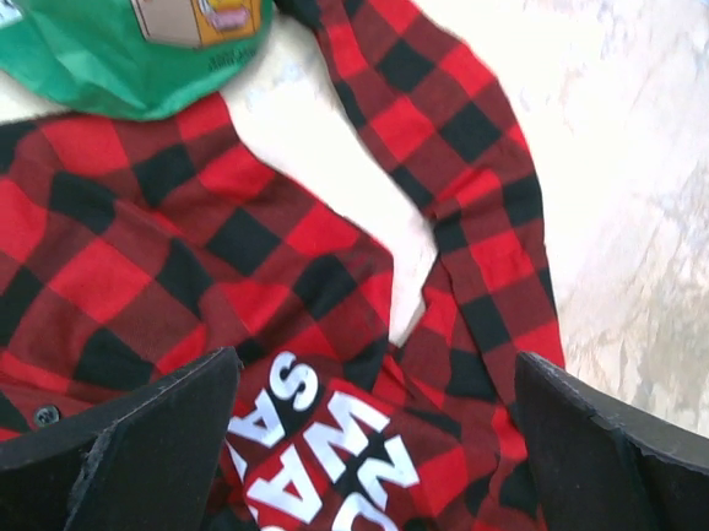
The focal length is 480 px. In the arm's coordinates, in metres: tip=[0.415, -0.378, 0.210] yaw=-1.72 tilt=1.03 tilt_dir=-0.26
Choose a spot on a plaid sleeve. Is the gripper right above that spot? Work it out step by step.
Plaid sleeve: pixel (429, 110)
Spot straight below the gripper: (339, 363)
Offset right in the picture ~ 0.066 m
Offset up in the picture ~ 0.191 m
Picture right, in the arm's axes = (cos(yaw), sin(yaw)) = (cos(-1.72), sin(-1.72)) = (-0.149, -0.989)
Picture up, in the arm's axes = (-sin(yaw), cos(yaw)) = (0.989, -0.149)
Move = offset right * picture right + offset up * picture up = 0.066 * (-0.149, -0.989) + 0.191 * (0.989, -0.149) = (0.179, -0.094) m
Goal = tip + move = (0.415, -0.378) + (0.179, -0.094) = (0.594, -0.472) m
Distance to move = sqrt(0.179**2 + (-0.094)**2) = 0.202 m
Lined up (within 0.02 m)? 0.202 >= 0.02, so no
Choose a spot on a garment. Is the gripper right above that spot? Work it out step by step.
Garment: pixel (156, 247)
Spot straight below the gripper: (339, 363)
Offset right in the picture ~ -0.113 m
Offset up in the picture ~ 0.069 m
Picture right, in the arm's axes = (cos(yaw), sin(yaw)) = (cos(-1.72), sin(-1.72)) = (-0.149, -0.989)
Picture up, in the arm's axes = (-sin(yaw), cos(yaw)) = (0.989, -0.149)
Move = offset right * picture right + offset up * picture up = -0.113 * (-0.149, -0.989) + 0.069 * (0.989, -0.149) = (0.085, 0.101) m
Goal = tip + move = (0.415, -0.378) + (0.085, 0.101) = (0.500, -0.277) m
Distance to move = sqrt(0.085**2 + 0.101**2) = 0.132 m
Lined up (within 0.02 m)? 0.132 >= 0.02, so no
